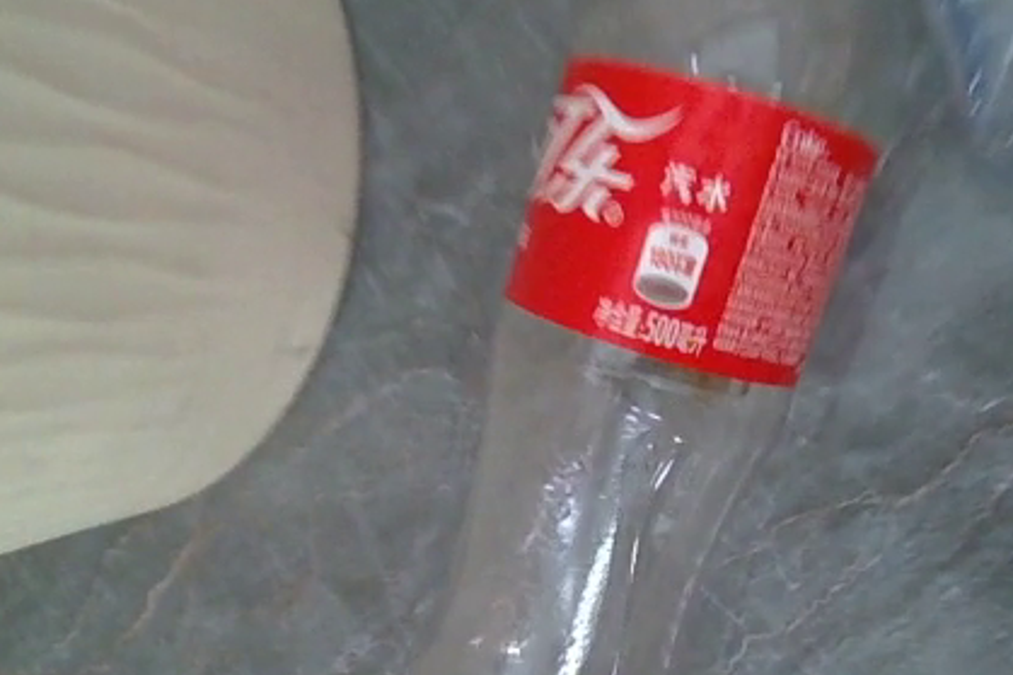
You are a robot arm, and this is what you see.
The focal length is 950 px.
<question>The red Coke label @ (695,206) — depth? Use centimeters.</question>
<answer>15.6 cm</answer>
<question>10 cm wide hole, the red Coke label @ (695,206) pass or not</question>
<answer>yes</answer>
